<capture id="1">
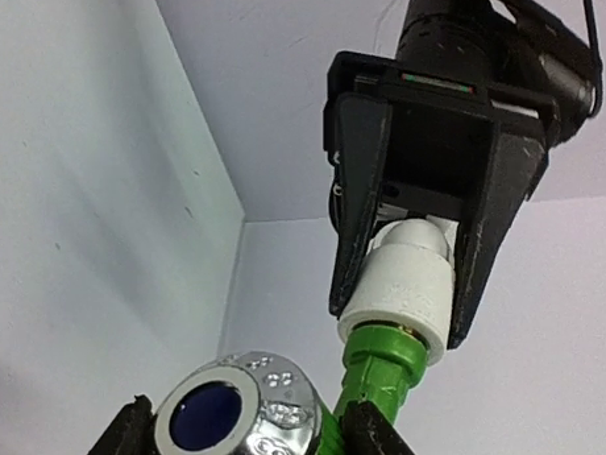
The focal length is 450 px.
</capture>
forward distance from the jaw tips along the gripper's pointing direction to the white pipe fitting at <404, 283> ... 4.5 cm
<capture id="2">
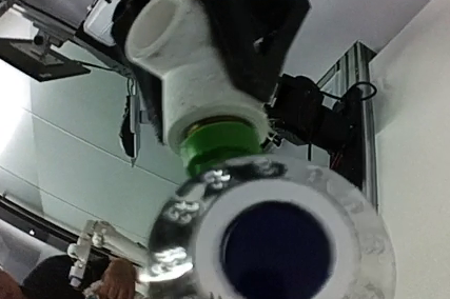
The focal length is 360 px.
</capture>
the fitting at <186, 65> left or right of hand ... Left
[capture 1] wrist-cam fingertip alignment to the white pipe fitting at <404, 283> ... Right: 4.7 cm and up: 0.5 cm
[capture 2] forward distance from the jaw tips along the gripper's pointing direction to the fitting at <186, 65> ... 5.6 cm
